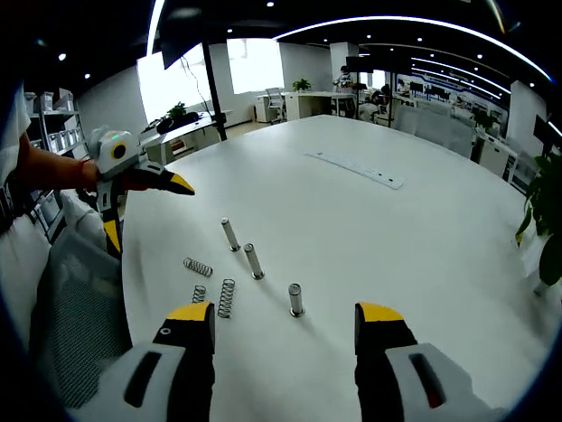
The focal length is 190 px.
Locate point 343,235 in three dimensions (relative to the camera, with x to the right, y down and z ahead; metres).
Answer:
(0.099, 0.038, 0.288)

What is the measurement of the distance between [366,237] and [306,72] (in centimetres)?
631.8

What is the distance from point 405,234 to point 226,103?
4.987 metres

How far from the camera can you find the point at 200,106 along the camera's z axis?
3.696 metres

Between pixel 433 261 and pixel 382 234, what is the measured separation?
9.9 centimetres

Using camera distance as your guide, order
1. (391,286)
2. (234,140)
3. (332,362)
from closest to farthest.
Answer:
(332,362) → (391,286) → (234,140)

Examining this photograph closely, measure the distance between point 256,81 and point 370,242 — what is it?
17.533 ft

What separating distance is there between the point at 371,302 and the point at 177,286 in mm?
270

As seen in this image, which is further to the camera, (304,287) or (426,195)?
(426,195)

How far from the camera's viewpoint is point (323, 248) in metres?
0.274

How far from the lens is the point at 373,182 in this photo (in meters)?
0.403

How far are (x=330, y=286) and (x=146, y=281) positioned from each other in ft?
0.952

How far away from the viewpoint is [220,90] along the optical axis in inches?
152.19

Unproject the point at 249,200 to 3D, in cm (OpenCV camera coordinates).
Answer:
(-6.5, -2.3, 39.7)

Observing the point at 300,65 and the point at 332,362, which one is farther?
the point at 300,65

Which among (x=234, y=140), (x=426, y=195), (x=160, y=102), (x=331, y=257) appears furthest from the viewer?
(x=160, y=102)

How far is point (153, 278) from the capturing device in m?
0.251

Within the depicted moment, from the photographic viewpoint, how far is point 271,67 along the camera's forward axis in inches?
165.38

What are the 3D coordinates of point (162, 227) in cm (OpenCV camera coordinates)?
(-26.0, 3.3, 35.9)

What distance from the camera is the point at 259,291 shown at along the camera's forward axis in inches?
9.00

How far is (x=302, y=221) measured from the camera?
1.067ft

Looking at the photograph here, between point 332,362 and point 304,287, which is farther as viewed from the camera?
point 304,287

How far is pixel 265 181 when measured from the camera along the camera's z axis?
45.6 cm
